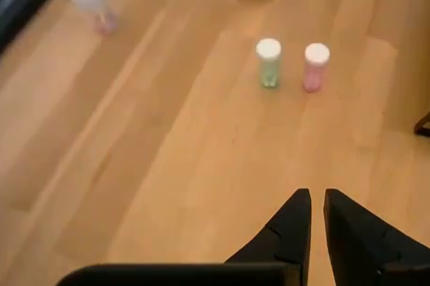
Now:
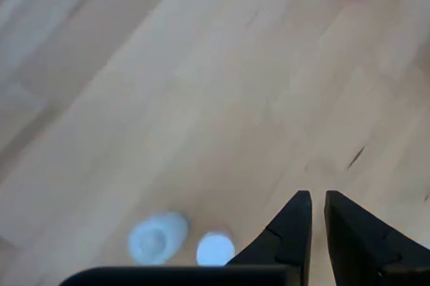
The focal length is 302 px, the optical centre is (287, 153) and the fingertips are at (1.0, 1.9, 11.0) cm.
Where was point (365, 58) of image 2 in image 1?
[340, 137]
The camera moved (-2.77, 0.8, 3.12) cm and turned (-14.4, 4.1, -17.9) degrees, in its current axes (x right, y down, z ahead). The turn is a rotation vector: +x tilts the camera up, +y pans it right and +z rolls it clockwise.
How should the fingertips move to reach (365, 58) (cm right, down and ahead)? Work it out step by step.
Match in image 1: (340, 137)
Lens distortion: small
With the camera's turn undone = (340, 137) rotated by (14.4, -4.1, 17.9) degrees = (334, 75)
Parallax in x = 334 - 365 = -31 px
Pixels from centre = 334 - 287 = 47 px
Depth = (focal length * move right - pixels from centre * move ahead) / parallax = (302 * (-2.77) - 47 * 3.12) / (-31) = (-836.54 - 146.64) / (-31) = -983.18 / (-31) = 31.7 cm
Right of the camera = (x - centre x) * depth / focal length = (365 - 287) * 31.7 / 302 = 8.2 cm
Down from the camera = (y - centre y) * depth / focal length = (58 - 153) * 31.7 / 302 = -10.0 cm
Offset = (right, down, depth) - fingertips = (8.2, -10.0, 31.7) - (1.0, 1.9, 11.0) = (7.2, -11.9, 20.7) cm
Between the fingers? no
